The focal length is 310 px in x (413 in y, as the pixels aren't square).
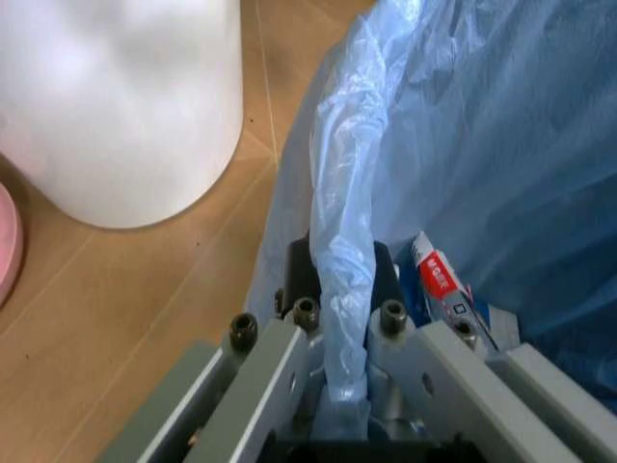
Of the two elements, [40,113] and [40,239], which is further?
[40,239]

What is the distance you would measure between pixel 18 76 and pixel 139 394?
289 mm

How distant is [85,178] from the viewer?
367mm

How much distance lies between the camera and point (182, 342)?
0.423 m

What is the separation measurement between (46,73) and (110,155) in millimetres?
93

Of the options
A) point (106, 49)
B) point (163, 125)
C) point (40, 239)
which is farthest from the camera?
point (40, 239)

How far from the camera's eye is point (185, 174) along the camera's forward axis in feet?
1.398

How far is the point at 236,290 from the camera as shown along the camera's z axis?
0.453 meters

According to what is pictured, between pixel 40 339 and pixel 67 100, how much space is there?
26.3 cm

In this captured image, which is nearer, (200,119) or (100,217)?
(200,119)

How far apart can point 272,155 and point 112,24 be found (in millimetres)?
299

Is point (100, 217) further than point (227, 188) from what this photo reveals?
No

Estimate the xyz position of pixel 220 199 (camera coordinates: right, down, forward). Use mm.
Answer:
(-136, -40, 497)

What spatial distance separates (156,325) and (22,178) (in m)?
0.280

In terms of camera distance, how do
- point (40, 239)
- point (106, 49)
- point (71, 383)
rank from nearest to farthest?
point (106, 49)
point (71, 383)
point (40, 239)

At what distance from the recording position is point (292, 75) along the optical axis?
0.596 meters

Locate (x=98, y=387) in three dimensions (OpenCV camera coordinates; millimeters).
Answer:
(-263, 147, 394)

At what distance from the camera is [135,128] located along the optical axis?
13.03 inches

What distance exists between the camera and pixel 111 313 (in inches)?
16.72

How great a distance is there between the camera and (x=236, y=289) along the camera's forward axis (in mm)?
453

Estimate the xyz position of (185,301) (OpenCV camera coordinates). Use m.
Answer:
(-0.170, 0.072, 0.441)

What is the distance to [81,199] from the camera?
0.402m

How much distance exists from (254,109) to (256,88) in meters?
0.038
